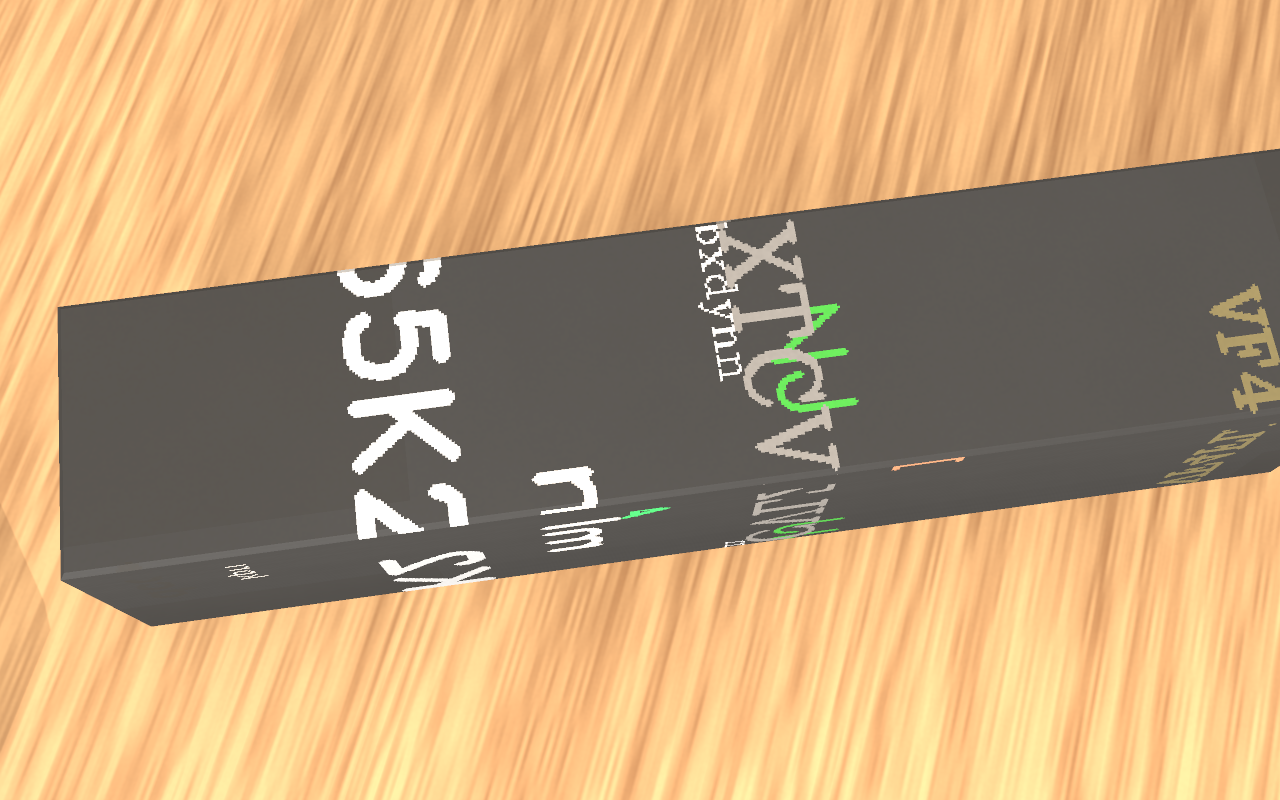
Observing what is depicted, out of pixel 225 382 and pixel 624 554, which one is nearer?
pixel 225 382

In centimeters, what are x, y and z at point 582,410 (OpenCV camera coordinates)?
(-0.8, 0.2, 21.0)

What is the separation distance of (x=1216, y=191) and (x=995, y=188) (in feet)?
0.111

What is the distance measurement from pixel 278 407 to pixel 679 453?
0.059 m

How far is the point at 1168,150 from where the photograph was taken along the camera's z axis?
0.269 metres

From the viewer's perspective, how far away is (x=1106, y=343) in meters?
0.213

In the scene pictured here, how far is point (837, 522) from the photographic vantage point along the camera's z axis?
0.238m

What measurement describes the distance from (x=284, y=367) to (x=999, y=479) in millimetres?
111

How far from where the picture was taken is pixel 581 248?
219 millimetres

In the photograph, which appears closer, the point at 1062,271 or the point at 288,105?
the point at 1062,271

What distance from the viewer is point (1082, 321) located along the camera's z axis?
0.703 feet

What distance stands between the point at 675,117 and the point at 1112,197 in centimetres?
8.6

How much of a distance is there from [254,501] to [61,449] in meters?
0.030

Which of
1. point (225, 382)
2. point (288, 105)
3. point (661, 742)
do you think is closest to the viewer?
point (225, 382)

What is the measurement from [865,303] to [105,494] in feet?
0.375

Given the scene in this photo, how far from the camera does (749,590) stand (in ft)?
0.797

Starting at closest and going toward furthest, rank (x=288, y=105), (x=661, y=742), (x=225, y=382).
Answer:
(x=225, y=382), (x=661, y=742), (x=288, y=105)

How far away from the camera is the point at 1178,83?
27.3cm

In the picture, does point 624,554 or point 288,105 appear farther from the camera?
point 288,105

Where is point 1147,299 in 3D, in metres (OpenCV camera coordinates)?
(0.076, -0.015, 0.215)

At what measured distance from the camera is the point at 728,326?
21.4cm

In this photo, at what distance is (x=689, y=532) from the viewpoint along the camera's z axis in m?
0.230

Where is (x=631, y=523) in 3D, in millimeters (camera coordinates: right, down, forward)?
(-1, 19, 219)
